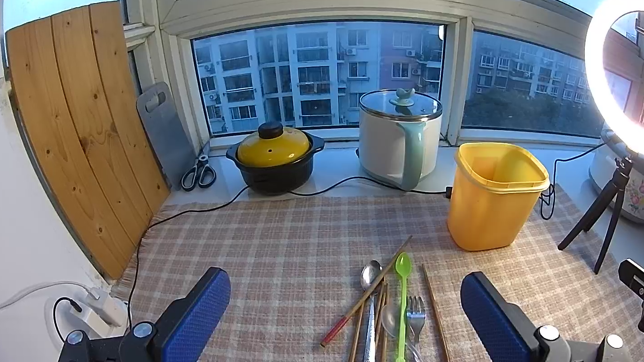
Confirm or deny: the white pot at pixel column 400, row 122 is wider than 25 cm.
no

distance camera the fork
33.3 cm

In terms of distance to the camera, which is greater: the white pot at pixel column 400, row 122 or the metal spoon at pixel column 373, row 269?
the white pot

